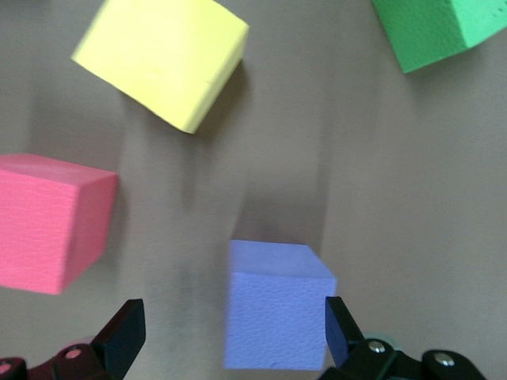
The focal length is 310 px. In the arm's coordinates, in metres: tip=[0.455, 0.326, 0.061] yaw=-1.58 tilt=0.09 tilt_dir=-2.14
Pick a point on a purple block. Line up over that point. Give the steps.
Purple block: at (277, 305)
Spot straight below the gripper: (234, 297)
Error right in the picture ≈ 0.024 m
Error up in the picture ≈ -0.007 m
Picture right, in the arm's axes = (cos(yaw), sin(yaw)) = (cos(-1.58), sin(-1.58)) = (-0.009, -1.000)
Picture up, in the arm's axes = (-sin(yaw), cos(yaw)) = (1.000, -0.009)
Move = error right × picture right + error up × picture up = 0.024 × (-0.009, -1.000) + (-0.007) × (1.000, -0.009) = (-0.007, -0.024) m
Target = tip + move = (0.455, 0.326) + (-0.007, -0.024) = (0.448, 0.302) m
Length of the move = √((-0.007)² + (-0.024)²) = 0.025 m
Lined up before moving (within 0.02 m)? 0.025 ≥ 0.02, so no
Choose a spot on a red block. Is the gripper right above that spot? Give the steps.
Red block: at (51, 221)
Spot straight below the gripper: (234, 297)
Error right in the picture ≈ -0.091 m
Error up in the picture ≈ 0.047 m
Picture right, in the arm's axes = (cos(yaw), sin(yaw)) = (cos(-1.58), sin(-1.58)) = (-0.009, -1.000)
Picture up, in the arm's axes = (-sin(yaw), cos(yaw)) = (1.000, -0.009)
Move = error right × picture right + error up × picture up = -0.091 × (-0.009, -1.000) + 0.047 × (1.000, -0.009) = (0.048, 0.091) m
Target = tip + move = (0.455, 0.326) + (0.048, 0.091) = (0.503, 0.417) m
Length of the move = √(0.048² + 0.091²) = 0.103 m
Lined up (within 0.02 m)? 0.103 ≥ 0.02, so no
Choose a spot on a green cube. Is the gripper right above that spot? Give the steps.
Green cube: at (444, 28)
Spot straight below the gripper: (234, 297)
Error right in the picture ≈ 0.121 m
Error up in the picture ≈ 0.146 m
Picture right, in the arm's axes = (cos(yaw), sin(yaw)) = (cos(-1.58), sin(-1.58)) = (-0.009, -1.000)
Picture up, in the arm's axes = (-sin(yaw), cos(yaw)) = (1.000, -0.009)
Move = error right × picture right + error up × picture up = 0.121 × (-0.009, -1.000) + 0.146 × (1.000, -0.009) = (0.145, -0.122) m
Target = tip + move = (0.455, 0.326) + (0.145, -0.122) = (0.600, 0.204) m
Length of the move = √(0.145² + (-0.122)²) = 0.189 m
Lined up (within 0.02 m)? 0.189 ≥ 0.02, so no
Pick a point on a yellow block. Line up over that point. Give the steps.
Yellow block: at (162, 60)
Spot straight below the gripper: (234, 297)
Error right in the picture ≈ -0.031 m
Error up in the picture ≈ 0.125 m
Picture right, in the arm's axes = (cos(yaw), sin(yaw)) = (cos(-1.58), sin(-1.58)) = (-0.009, -1.000)
Picture up, in the arm's axes = (-sin(yaw), cos(yaw)) = (1.000, -0.009)
Move = error right × picture right + error up × picture up = -0.031 × (-0.009, -1.000) + 0.125 × (1.000, -0.009) = (0.125, 0.030) m
Target = tip + move = (0.455, 0.326) + (0.125, 0.030) = (0.580, 0.356) m
Length of the move = √(0.125² + 0.030²) = 0.129 m
Lined up before moving (within 0.02 m)? 0.129 ≥ 0.02, so no
